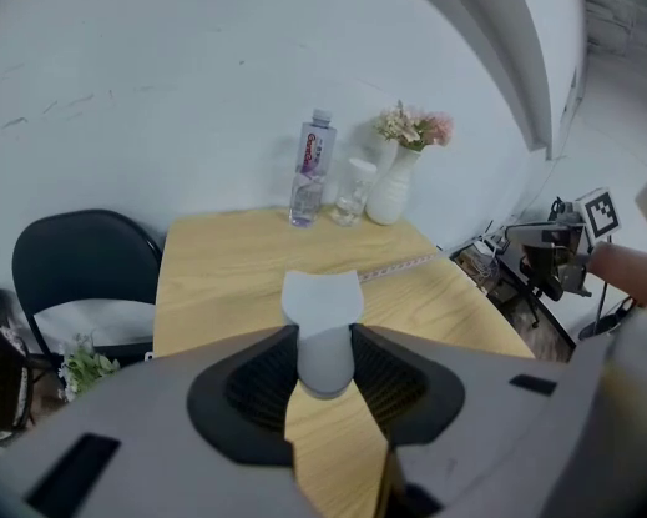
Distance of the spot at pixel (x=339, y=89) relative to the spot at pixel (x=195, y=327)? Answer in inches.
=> 18.7 inches
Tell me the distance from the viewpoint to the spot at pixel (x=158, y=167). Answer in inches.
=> 9.8 inches
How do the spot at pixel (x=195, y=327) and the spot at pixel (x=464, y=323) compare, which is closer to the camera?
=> The spot at pixel (x=195, y=327)
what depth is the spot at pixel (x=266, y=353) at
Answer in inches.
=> 2.9 inches
